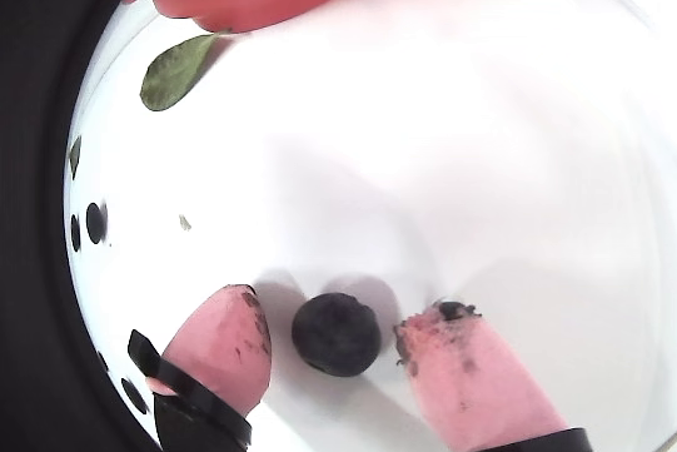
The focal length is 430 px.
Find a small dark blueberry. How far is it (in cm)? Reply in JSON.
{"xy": [95, 217], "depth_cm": 12.9}
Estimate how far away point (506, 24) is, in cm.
12.5
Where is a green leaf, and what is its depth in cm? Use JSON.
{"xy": [173, 73], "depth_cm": 12.6}
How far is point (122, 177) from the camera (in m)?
0.128
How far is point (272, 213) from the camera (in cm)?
12.6
